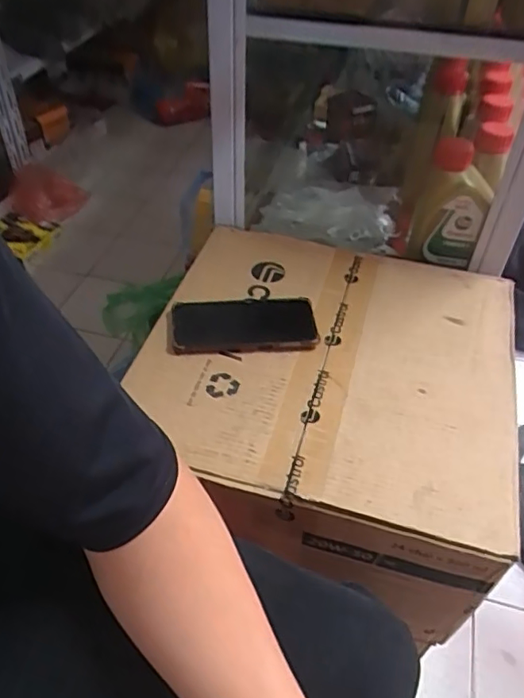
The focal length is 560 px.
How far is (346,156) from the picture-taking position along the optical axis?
95.5 centimetres

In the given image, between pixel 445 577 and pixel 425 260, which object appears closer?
pixel 445 577

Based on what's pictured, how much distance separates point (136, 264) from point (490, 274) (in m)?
0.987

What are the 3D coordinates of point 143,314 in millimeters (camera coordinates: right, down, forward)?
(-228, -64, 1072)

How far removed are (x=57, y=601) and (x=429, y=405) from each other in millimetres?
404

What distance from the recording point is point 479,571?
19.13 inches

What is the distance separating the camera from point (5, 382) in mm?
254

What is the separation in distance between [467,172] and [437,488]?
0.414 m

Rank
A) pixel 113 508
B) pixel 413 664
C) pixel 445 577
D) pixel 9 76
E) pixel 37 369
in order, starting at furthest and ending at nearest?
pixel 9 76 → pixel 445 577 → pixel 413 664 → pixel 113 508 → pixel 37 369

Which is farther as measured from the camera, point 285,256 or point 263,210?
point 263,210

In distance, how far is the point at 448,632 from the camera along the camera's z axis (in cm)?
59.7

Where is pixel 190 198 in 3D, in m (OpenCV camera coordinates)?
(-0.178, -0.368, 1.406)

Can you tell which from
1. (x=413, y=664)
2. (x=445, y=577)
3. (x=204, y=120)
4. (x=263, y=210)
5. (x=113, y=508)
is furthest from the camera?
(x=204, y=120)

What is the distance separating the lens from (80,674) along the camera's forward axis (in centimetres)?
33.2

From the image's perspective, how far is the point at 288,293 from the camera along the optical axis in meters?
0.705

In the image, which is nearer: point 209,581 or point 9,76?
point 209,581

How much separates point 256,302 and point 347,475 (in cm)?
26.2

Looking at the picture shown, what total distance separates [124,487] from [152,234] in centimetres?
134.5

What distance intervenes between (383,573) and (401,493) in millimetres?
94

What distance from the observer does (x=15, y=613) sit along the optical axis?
0.341 metres

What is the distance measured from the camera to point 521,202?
71.8 cm

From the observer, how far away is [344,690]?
361mm

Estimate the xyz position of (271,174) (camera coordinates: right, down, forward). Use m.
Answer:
(0.017, -0.319, 1.063)
